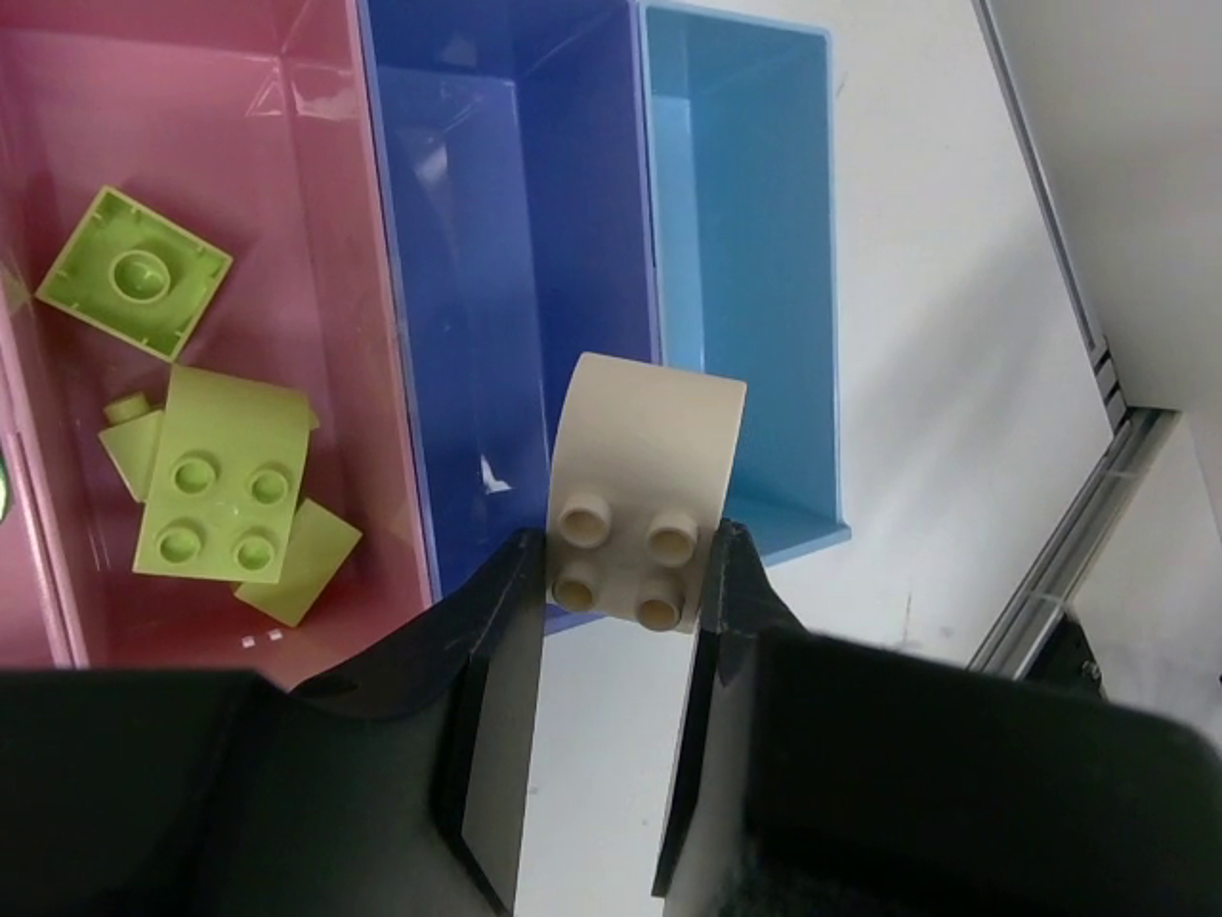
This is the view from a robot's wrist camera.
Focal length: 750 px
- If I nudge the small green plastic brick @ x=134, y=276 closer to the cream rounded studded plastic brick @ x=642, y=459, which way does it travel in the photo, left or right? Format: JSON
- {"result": "right"}
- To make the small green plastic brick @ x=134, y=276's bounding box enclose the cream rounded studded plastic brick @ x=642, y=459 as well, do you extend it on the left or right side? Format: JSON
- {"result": "right"}
